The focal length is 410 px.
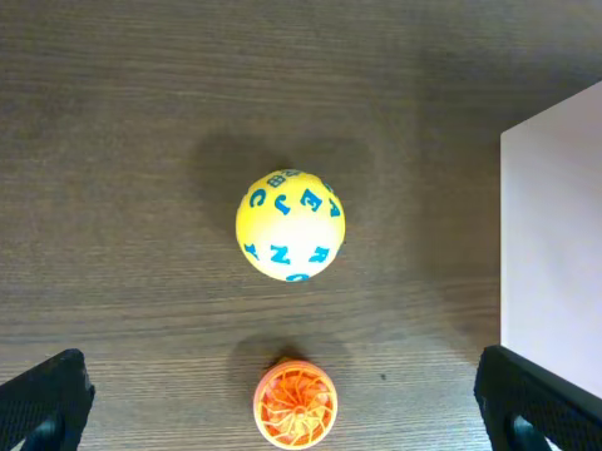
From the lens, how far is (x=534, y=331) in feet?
0.87

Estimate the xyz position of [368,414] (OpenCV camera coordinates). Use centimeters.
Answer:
(4.6, 12.9, 27.8)

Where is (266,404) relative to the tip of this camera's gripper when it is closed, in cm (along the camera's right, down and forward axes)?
(-1.7, 7.4, 15.0)

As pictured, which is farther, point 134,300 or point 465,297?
point 465,297

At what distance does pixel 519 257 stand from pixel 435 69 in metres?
0.15

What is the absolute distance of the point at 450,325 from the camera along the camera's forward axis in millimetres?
294

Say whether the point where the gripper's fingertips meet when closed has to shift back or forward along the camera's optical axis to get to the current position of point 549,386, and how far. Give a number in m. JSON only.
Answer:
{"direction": "back", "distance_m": 0.022}

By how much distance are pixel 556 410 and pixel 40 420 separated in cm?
9.3

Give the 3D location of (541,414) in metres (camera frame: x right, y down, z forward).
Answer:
(0.043, 0.034, 0.074)

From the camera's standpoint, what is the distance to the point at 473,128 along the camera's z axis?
0.32 meters

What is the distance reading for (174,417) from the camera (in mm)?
259

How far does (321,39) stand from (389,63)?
55 mm

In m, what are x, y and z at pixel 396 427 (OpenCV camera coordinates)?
(0.066, 0.139, 0.280)

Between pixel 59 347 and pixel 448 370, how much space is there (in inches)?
10.33

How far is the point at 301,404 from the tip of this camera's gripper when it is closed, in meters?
0.17

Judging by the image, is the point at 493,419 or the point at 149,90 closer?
the point at 493,419

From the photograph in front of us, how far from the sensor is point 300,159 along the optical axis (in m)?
0.29

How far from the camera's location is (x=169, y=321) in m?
0.27

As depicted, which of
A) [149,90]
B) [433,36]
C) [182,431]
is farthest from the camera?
[433,36]

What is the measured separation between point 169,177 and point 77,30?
0.12m

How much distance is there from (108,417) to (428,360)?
0.22 metres

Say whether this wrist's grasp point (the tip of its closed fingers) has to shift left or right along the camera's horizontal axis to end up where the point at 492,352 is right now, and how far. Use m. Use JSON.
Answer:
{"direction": "right", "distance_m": 0.046}

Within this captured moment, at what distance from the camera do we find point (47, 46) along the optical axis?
10.86 inches

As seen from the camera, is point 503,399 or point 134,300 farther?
point 134,300

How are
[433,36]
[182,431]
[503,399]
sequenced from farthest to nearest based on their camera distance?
1. [433,36]
2. [182,431]
3. [503,399]

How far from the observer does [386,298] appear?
289mm

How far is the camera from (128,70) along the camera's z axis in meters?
0.28
